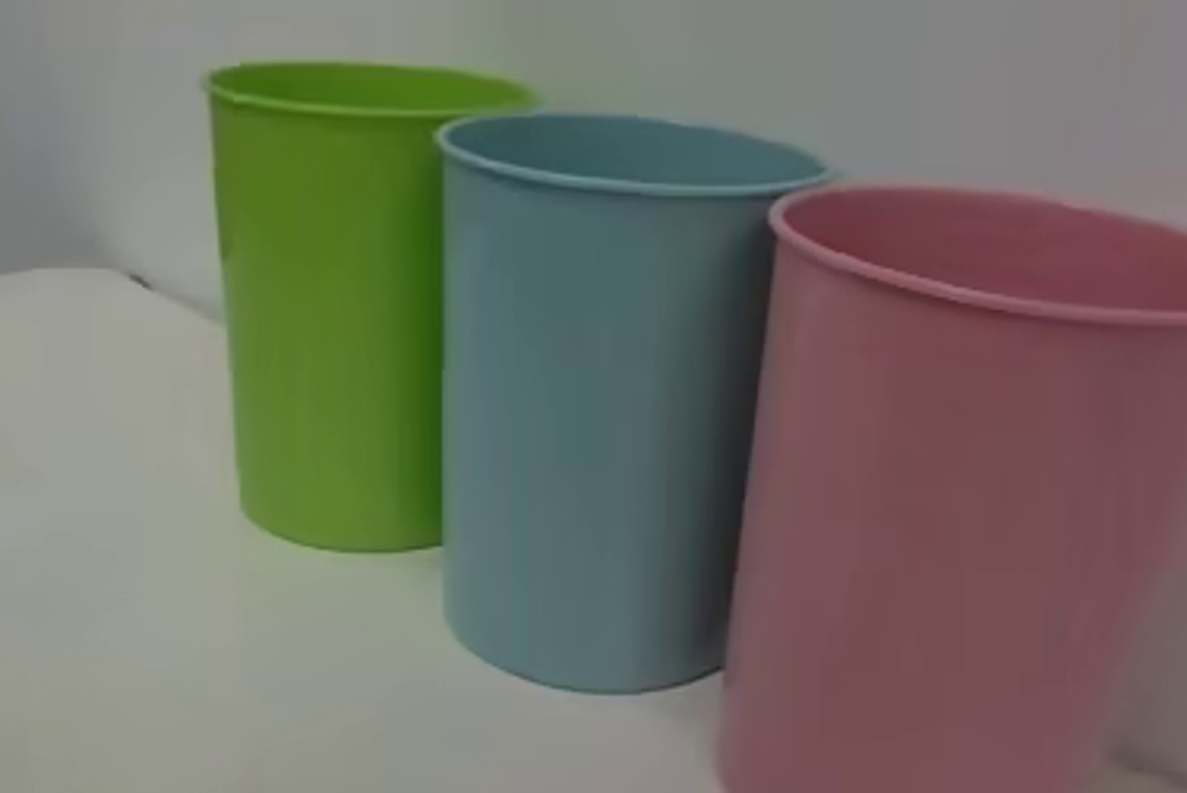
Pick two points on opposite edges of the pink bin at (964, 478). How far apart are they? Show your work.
Physical size: about 13.8 cm
Opposite edges: (745, 522), (1160, 565)
Size in pixels = sqrt((1160 - 745)^2 + (565 - 522)^2) = 417 px
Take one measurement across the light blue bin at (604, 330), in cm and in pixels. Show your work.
Physical size: about 26.4 cm
Opposite edges: (551, 685), (638, 119)
Size in pixels = sqrt((638 - 551)^2 + (685 - 119)^2) = 573 px
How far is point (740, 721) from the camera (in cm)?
48.2
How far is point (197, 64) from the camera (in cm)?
85.8
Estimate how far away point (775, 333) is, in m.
0.418
